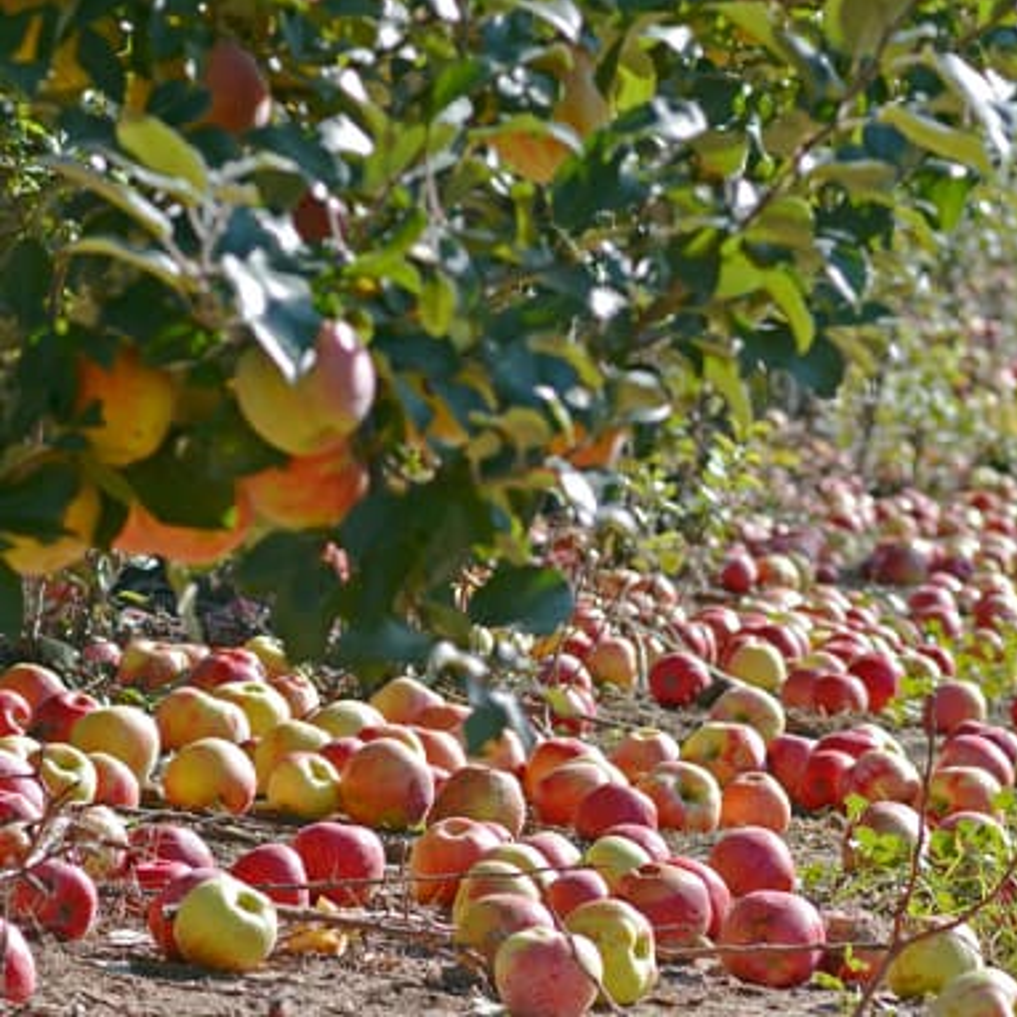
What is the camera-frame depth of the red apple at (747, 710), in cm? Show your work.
Opposite edges: (716, 698), (785, 726)
Real size parallel to the image plane ≈ 13.3 cm
Size in the image = √((785 - 716)² + (726 - 698)²) = 74 px
Focal length ≈ 4610 px
Depth = focal length · real size / size in the image = 4610 · 13.3 / 74 = 828.6 cm
